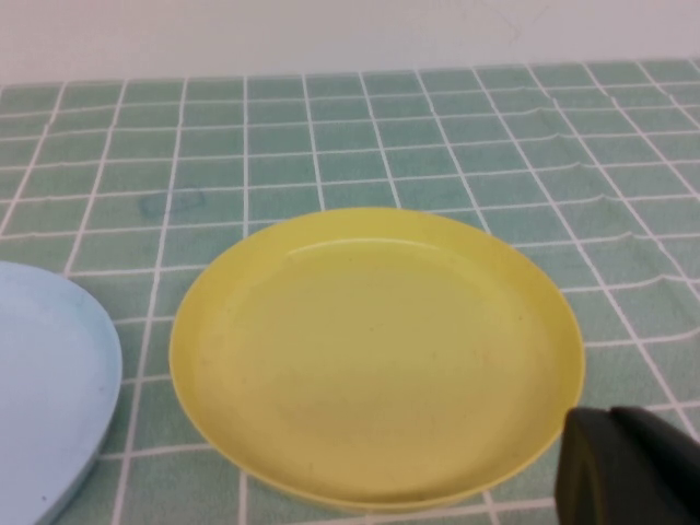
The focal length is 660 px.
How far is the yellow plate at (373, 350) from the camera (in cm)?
29.7
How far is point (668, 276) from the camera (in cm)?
37.0
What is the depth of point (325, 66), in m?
0.527
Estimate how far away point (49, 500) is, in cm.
24.7
